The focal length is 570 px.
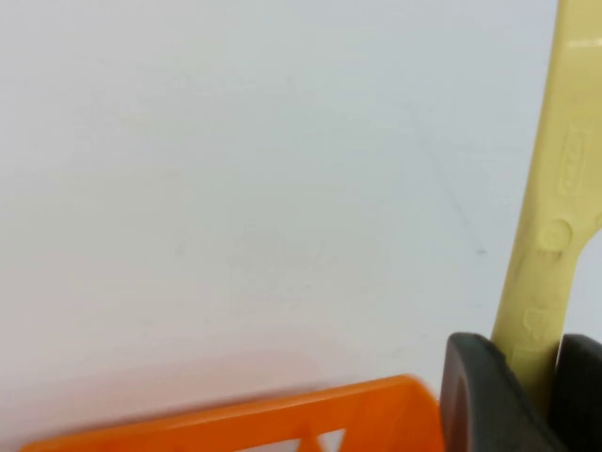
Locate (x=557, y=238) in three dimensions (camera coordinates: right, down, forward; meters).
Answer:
(0.048, 0.001, 0.107)

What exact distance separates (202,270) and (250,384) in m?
0.095

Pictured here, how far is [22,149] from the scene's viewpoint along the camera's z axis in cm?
23.4

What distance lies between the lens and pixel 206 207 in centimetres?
28.4

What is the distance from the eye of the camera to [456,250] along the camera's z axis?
1.256 feet

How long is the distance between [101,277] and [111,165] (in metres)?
0.057

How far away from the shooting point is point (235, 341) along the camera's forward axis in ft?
1.093

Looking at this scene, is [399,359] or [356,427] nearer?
[356,427]

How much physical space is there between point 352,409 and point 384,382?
0.080ft

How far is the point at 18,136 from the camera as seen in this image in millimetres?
231

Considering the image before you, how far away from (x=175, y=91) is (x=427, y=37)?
0.136 metres

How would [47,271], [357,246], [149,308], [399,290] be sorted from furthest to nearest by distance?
[399,290] > [357,246] > [149,308] > [47,271]

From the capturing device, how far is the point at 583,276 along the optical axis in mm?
464

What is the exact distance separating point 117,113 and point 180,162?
0.119ft

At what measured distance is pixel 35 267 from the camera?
0.847 ft

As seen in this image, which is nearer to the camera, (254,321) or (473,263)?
(254,321)

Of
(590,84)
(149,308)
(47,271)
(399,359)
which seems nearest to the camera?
(590,84)

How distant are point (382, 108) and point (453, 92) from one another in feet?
0.152

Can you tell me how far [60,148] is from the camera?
24.1cm

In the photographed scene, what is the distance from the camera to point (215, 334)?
12.75 inches

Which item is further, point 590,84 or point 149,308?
point 149,308

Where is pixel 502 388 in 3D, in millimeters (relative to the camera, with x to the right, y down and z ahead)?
(32, 24, 88)

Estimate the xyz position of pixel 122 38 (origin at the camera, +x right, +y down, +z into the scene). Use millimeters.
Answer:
(-71, -80, 233)
